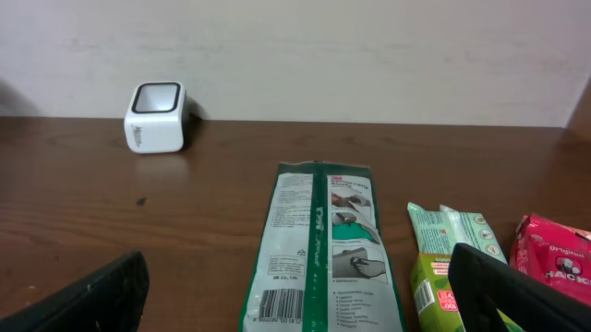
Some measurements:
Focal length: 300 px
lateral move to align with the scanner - left by 8 in
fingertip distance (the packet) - 9 in
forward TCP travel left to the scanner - 15 in
